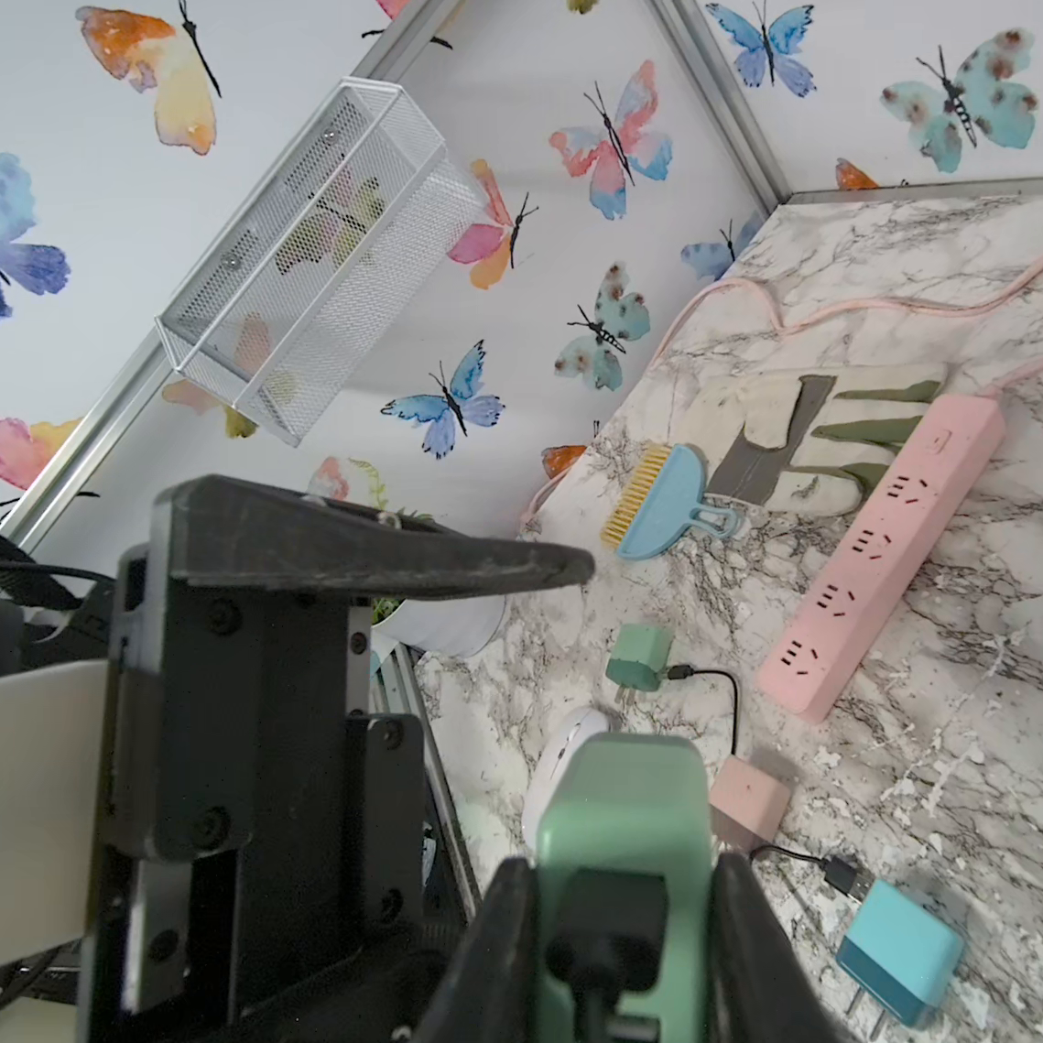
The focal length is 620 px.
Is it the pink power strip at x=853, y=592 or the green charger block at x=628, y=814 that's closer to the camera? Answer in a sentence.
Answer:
Of the green charger block at x=628, y=814 and the pink power strip at x=853, y=592, the one nearer the lens is the green charger block.
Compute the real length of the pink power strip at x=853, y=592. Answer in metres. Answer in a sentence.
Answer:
Taking its longest dimension, the pink power strip at x=853, y=592 measures about 0.227 m.
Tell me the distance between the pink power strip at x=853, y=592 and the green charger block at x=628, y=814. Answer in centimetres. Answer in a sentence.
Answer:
Taking depth into account, the pink power strip at x=853, y=592 and the green charger block at x=628, y=814 are 34.6 cm apart.
